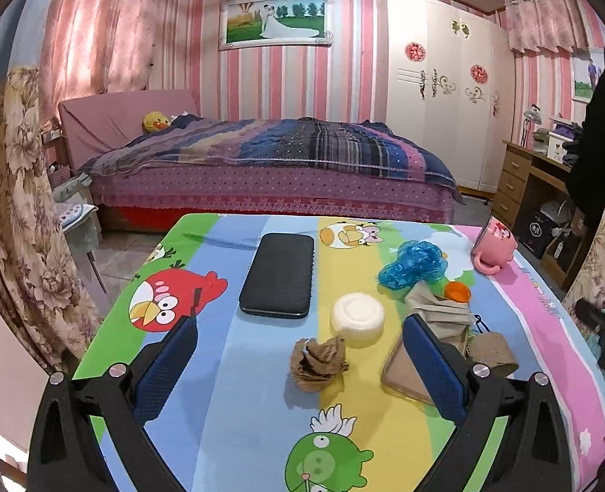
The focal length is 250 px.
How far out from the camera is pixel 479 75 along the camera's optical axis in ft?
5.436

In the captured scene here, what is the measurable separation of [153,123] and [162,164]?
1140mm

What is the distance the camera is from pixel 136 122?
5.418ft

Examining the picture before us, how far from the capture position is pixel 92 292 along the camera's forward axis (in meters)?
0.711

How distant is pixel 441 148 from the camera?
213.5cm

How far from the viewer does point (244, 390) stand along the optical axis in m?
0.194

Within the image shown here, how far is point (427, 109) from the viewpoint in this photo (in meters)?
1.967

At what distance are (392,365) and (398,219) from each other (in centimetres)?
99.6

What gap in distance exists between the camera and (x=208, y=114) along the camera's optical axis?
270.4 centimetres

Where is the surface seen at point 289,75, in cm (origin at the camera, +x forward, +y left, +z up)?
(243.2, 14.5, 195.8)

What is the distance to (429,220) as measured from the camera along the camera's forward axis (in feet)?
3.552

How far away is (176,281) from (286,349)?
0.183 metres

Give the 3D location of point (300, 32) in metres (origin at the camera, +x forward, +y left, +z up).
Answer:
(2.115, 0.008, 2.425)

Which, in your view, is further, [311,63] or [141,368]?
[311,63]

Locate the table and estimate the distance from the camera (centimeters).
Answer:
(225,396), 18.6 centimeters

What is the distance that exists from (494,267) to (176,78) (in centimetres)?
330.4

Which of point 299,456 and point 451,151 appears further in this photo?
point 451,151

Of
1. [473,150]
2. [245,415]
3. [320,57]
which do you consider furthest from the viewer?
[320,57]
